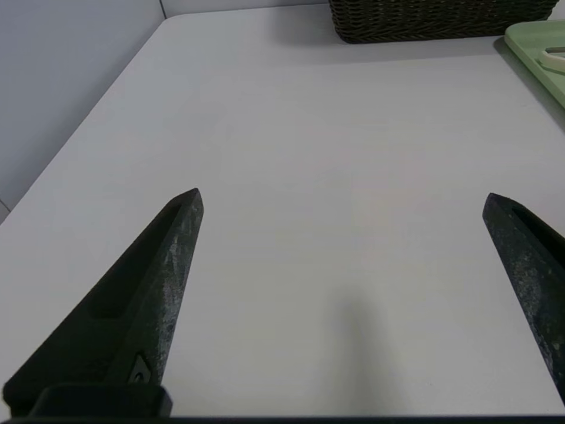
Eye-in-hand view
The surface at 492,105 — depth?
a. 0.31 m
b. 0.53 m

a. 0.31 m

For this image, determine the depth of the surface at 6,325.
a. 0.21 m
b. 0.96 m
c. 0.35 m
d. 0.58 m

a. 0.21 m

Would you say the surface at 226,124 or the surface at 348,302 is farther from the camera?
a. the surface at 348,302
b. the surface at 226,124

b. the surface at 226,124

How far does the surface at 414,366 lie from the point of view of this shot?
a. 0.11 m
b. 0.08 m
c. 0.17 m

c. 0.17 m

